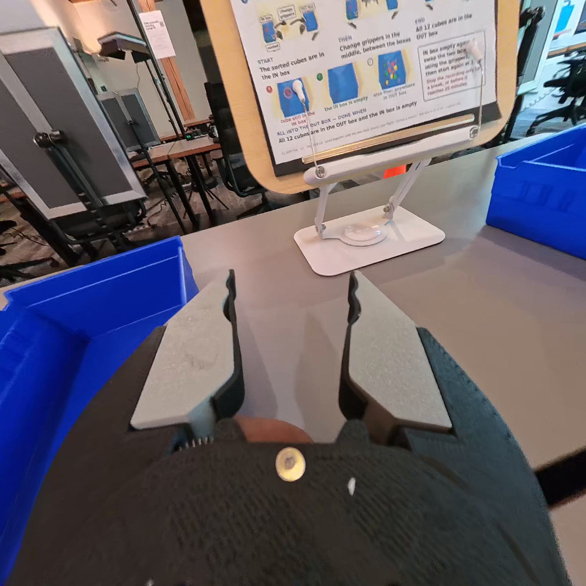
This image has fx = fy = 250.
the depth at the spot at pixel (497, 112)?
30.0 centimeters or so.
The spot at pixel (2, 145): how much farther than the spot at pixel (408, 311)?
The spot at pixel (2, 145) is farther by 20.7 centimeters.
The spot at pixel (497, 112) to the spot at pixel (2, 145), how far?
roughly 87.7 centimeters
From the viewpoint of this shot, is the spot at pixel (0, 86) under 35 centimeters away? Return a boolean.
false
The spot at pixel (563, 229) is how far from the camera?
It's 31.4 centimeters away.
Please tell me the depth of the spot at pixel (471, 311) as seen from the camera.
It's 28.5 centimeters away.
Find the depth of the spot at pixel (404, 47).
Looks like 26.7 centimeters.
